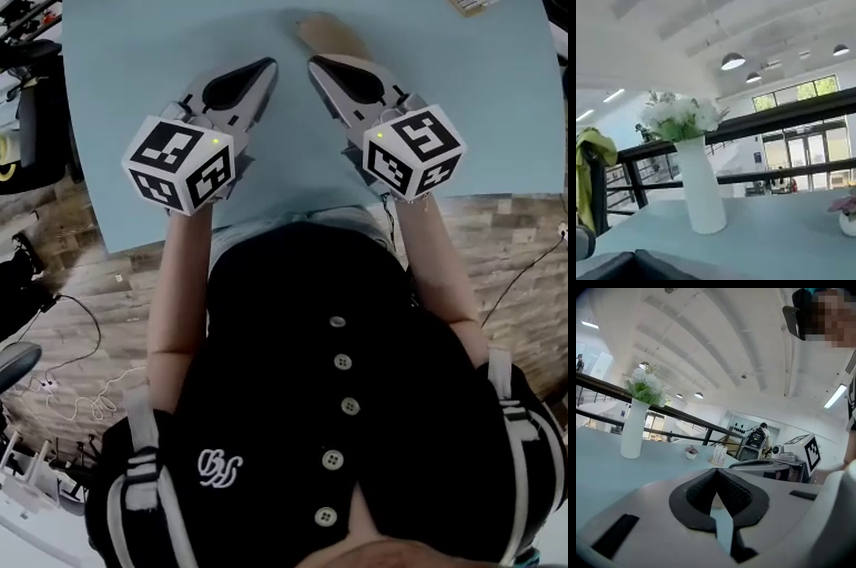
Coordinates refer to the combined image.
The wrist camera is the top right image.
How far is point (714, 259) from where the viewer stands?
335mm

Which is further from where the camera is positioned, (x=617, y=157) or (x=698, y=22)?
(x=698, y=22)

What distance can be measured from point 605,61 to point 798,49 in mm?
5078

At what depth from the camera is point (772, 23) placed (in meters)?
4.679

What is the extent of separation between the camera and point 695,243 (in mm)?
400

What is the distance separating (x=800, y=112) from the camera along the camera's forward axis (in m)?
0.647

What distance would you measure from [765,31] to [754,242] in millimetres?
5568

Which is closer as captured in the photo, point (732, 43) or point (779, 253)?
point (779, 253)

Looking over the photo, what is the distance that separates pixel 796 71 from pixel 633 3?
4.837 metres

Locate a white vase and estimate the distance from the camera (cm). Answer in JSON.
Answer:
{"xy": [703, 182], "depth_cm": 44.3}

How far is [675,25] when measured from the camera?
12.303ft

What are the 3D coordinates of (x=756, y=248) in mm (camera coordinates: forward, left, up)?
(354, -94, -210)

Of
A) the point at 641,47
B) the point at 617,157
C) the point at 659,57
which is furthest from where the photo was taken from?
the point at 659,57

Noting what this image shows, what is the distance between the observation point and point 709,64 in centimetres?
554.2

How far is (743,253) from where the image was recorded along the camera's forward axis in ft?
1.136

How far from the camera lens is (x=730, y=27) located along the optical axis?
438.1 cm

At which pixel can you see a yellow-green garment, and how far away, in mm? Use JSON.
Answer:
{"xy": [582, 177], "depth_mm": 749}

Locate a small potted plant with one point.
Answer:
(854, 212)

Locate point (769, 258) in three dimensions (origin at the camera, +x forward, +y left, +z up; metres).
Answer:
(0.320, -0.111, -0.209)

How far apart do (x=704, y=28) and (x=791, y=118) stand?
4.327m
